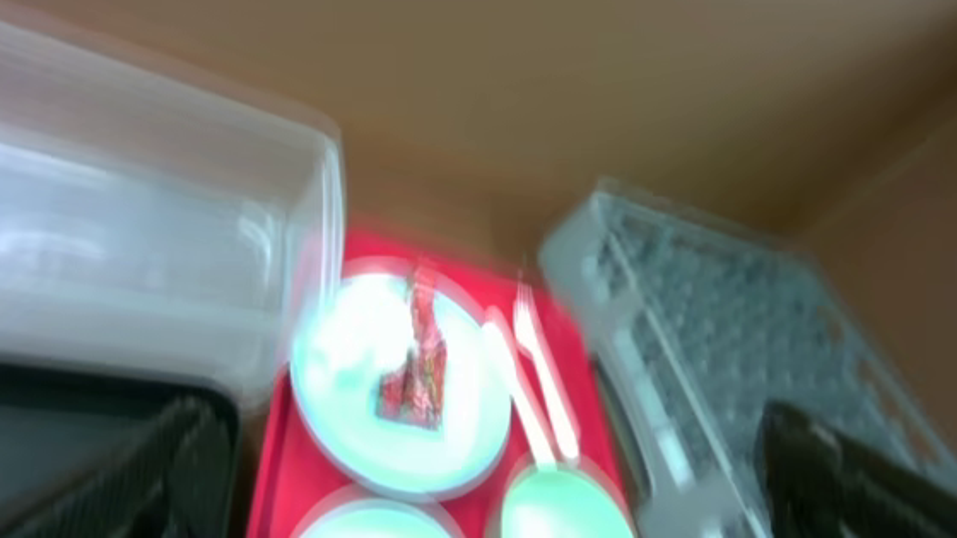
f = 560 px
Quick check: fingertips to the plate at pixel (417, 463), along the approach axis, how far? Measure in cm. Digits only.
21.4
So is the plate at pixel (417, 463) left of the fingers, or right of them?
left
